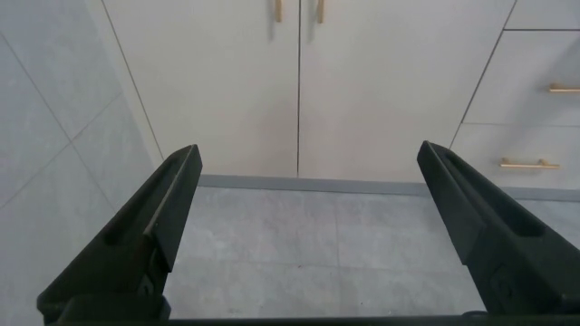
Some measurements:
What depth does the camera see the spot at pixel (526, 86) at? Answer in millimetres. Somewhere near 660 millimetres.
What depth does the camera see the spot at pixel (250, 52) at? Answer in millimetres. Somewhere near 641 millimetres.
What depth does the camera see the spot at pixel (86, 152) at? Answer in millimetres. Somewhere near 615 millimetres.
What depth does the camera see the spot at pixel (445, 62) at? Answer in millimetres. Somewhere near 629 millimetres.
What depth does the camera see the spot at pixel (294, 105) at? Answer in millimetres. Somewhere near 729 millimetres.
